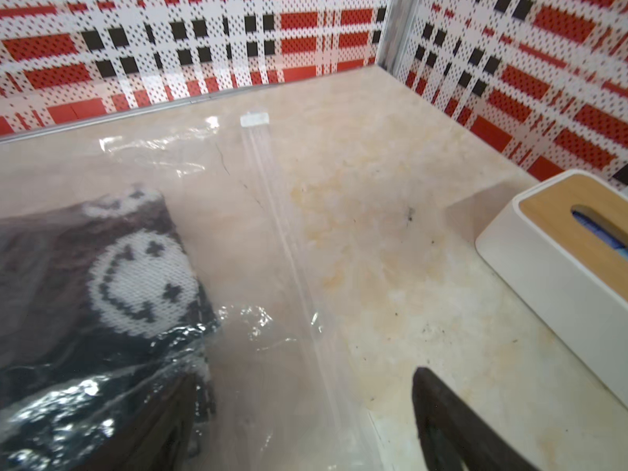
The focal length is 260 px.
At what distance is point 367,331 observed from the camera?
221 mm

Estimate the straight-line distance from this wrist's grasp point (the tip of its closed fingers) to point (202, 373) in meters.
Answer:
0.10

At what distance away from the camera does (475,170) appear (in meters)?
0.35

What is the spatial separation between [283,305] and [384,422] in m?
0.11

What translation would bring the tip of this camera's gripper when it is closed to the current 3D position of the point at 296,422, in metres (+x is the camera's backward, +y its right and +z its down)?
(-0.085, -0.007, 0.070)

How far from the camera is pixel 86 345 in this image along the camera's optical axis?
5.37 inches

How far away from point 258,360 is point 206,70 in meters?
0.44

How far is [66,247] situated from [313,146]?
10.82 inches

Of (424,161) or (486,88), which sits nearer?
(424,161)

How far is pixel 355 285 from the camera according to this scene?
244 millimetres

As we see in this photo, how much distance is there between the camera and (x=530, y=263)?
240mm

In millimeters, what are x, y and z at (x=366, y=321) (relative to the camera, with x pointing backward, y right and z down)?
(-226, 44, 68)

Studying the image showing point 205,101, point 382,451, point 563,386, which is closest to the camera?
point 382,451

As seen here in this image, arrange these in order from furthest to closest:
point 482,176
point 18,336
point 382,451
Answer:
point 482,176 > point 382,451 > point 18,336

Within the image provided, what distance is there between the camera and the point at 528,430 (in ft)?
0.64

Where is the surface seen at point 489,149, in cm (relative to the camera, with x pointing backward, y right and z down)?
(-38.4, 24.5, -11.3)

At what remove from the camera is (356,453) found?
175mm

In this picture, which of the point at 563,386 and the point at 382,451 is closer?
the point at 382,451

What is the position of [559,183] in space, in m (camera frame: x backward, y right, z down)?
(-0.261, 0.230, -0.046)

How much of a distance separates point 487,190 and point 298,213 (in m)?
0.23

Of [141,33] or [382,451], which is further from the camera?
[141,33]

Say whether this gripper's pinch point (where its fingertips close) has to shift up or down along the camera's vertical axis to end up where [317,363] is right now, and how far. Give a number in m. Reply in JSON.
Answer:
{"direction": "down", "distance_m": 0.042}

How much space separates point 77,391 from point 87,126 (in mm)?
381

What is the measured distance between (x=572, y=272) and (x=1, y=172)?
561 mm

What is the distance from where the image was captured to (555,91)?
0.38 metres

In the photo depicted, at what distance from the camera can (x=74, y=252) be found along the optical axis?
0.16 m

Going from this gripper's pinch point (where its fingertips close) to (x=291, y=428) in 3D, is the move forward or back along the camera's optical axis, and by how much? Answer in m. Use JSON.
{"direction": "forward", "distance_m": 0.083}
